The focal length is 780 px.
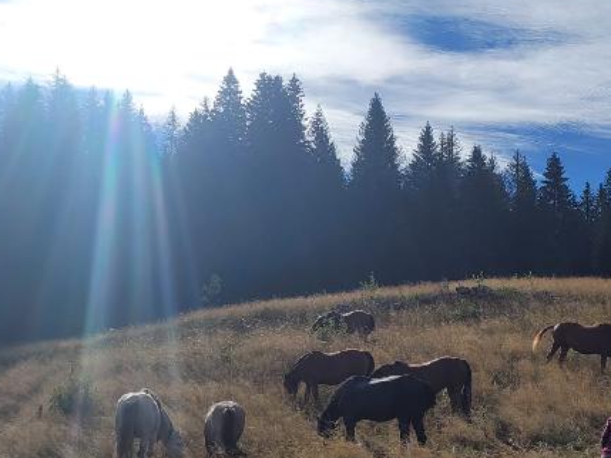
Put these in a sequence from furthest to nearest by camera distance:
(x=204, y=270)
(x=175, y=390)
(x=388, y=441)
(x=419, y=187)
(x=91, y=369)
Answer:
(x=419, y=187) > (x=204, y=270) > (x=91, y=369) > (x=175, y=390) > (x=388, y=441)

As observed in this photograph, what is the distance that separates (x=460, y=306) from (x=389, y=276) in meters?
25.8

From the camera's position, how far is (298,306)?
3494cm

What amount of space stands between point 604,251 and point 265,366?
47.1 metres

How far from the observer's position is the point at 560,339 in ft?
69.3

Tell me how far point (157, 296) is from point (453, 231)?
22746mm

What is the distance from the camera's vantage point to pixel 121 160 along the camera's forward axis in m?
58.1

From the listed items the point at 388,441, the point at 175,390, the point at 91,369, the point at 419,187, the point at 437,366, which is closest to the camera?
the point at 388,441

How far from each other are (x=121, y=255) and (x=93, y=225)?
9.32 ft

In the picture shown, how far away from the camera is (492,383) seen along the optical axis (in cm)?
1929

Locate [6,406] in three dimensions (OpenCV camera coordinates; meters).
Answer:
(-8.49, 5.08, 22.36)

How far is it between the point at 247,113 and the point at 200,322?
3099 cm

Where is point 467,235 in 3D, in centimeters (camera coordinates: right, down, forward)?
(1248, 54, 5936)

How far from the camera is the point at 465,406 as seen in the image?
54.2ft

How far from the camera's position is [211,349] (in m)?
26.5

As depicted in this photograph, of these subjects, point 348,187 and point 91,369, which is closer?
point 91,369

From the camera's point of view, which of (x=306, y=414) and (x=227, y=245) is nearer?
(x=306, y=414)

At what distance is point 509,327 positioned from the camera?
26.3 meters

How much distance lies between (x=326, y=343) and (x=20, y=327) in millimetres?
28536

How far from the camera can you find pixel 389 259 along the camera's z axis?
2245 inches

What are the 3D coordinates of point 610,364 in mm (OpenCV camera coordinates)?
(8489, 3779, 20980)

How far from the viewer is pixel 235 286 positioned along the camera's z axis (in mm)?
53038
